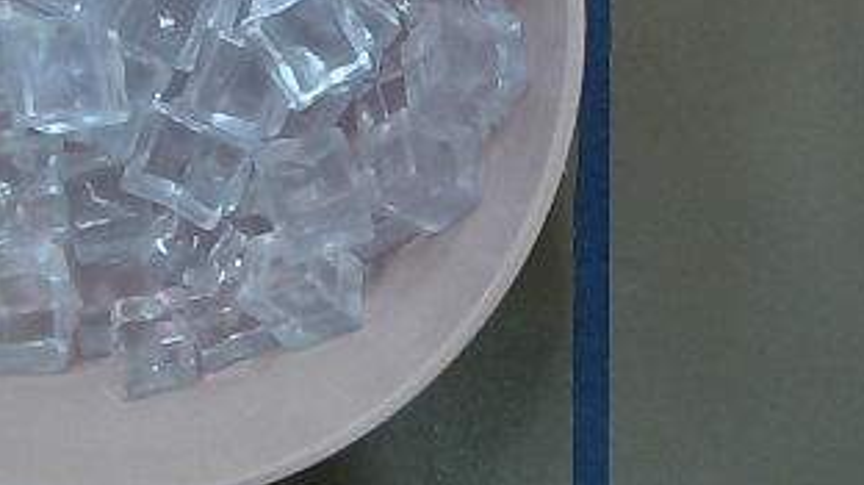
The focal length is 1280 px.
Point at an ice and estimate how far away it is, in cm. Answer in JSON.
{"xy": [29, 306], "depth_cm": 31.4}
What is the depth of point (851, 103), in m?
0.355
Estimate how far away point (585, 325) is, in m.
0.359
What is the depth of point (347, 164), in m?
0.308
